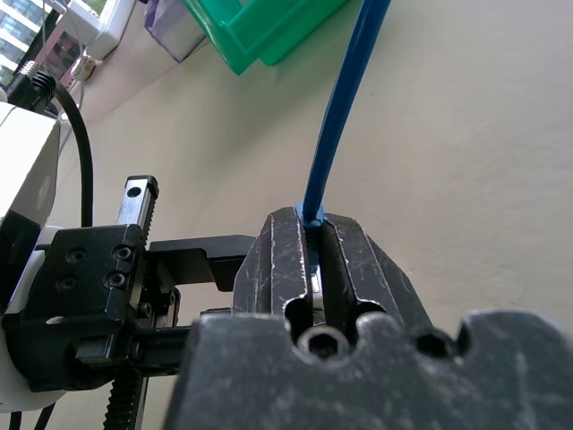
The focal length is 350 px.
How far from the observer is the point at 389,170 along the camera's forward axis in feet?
0.494

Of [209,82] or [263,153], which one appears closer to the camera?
[263,153]

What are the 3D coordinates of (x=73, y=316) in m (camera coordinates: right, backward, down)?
(-0.057, -0.095, 0.028)

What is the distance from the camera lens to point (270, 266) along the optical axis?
70mm

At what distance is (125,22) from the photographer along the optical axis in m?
0.590

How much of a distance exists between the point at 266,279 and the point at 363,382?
0.092 ft

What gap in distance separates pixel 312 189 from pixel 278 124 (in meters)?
0.136

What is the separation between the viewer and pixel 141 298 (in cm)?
12.5

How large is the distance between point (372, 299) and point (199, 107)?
0.867ft

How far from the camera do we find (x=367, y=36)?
0.218ft

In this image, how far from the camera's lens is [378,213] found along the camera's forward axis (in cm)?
14.6

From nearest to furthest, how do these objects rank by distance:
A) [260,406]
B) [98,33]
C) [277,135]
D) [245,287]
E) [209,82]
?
[260,406], [245,287], [277,135], [209,82], [98,33]

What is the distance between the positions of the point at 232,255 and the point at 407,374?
0.303 feet

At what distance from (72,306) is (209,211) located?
127 millimetres

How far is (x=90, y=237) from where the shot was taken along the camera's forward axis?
113mm

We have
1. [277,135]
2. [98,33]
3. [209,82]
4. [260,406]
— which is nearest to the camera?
[260,406]

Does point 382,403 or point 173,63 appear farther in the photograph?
point 173,63

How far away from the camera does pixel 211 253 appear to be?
13.1 centimetres

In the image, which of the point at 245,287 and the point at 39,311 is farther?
the point at 39,311

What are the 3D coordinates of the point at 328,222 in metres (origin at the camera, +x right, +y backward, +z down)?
(0.012, -0.089, 0.002)

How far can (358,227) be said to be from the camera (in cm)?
8.6

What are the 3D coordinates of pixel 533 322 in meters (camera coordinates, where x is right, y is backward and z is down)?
(0.036, -0.050, 0.016)

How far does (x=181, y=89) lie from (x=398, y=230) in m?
0.270
